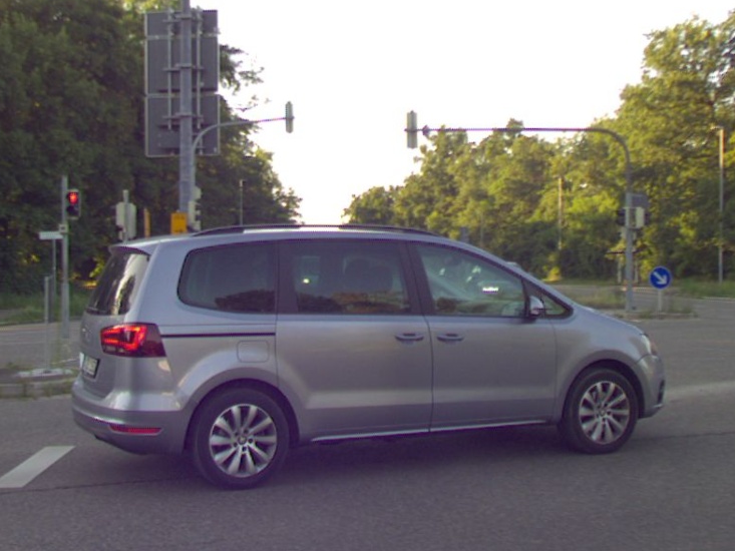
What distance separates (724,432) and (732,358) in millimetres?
7647

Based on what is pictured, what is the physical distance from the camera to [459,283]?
7399mm

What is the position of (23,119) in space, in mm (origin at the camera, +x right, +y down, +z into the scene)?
(-15821, -6966, 44914)

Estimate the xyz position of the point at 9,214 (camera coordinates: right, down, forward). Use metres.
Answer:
(-15.25, -2.51, 41.50)

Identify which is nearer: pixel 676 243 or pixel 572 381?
pixel 572 381

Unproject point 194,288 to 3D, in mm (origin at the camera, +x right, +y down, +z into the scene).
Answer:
(-1137, 78, 6450)

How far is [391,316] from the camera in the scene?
7051mm

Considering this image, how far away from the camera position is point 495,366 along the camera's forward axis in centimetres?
734

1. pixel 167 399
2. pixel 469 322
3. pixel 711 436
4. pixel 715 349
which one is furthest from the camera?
pixel 715 349

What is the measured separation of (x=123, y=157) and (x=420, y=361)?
2163 inches

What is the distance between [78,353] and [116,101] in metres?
50.6

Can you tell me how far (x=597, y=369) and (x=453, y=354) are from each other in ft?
4.10

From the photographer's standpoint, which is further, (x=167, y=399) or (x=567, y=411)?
(x=567, y=411)

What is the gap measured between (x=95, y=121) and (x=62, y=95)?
8.27 feet

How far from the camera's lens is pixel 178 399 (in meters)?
6.54

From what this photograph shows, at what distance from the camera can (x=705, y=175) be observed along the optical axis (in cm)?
7605

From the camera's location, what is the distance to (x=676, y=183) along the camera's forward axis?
70.8 meters

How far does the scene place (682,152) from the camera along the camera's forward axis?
229 feet

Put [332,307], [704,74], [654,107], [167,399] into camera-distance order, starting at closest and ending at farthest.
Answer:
[167,399] → [332,307] → [704,74] → [654,107]

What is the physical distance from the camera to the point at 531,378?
24.4 ft

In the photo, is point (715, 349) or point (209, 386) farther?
point (715, 349)

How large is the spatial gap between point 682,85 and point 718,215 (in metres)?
9.42

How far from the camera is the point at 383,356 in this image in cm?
689
